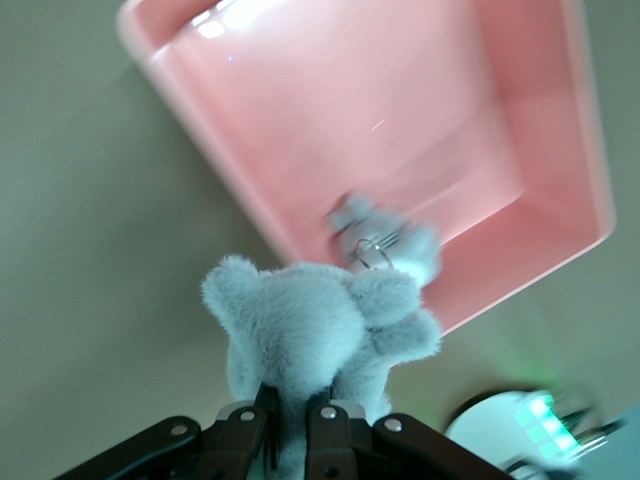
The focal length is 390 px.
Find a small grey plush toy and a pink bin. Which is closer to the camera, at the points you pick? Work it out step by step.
Small grey plush toy: pixel (310, 327), depth ≈ 13.9 cm
Pink bin: pixel (450, 110), depth ≈ 35.3 cm
Comparison: 13.9 < 35.3
Answer: small grey plush toy
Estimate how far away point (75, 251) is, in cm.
33.7
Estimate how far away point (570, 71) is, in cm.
26.4
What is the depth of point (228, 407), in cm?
12.7
